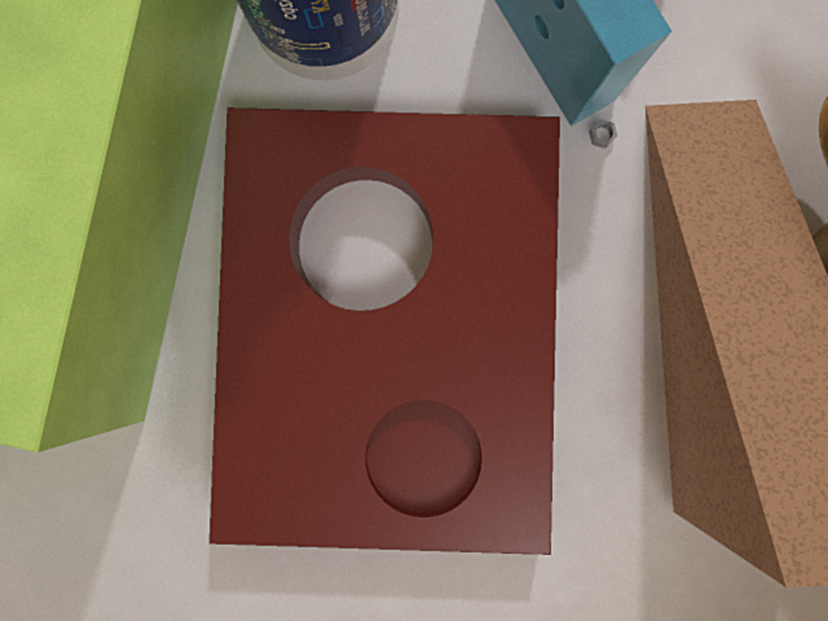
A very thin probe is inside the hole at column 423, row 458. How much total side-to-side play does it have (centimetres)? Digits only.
4.4
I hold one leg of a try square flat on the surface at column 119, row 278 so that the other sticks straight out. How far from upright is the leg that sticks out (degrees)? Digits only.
90
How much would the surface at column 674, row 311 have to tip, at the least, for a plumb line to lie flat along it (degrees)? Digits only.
0
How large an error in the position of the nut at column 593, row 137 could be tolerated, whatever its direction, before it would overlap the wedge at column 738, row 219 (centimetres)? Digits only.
1.4
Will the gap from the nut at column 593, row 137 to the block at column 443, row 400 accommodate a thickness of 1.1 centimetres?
Yes.
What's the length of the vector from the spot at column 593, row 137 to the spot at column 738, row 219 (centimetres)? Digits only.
6.5
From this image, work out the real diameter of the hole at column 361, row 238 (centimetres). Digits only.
5.5
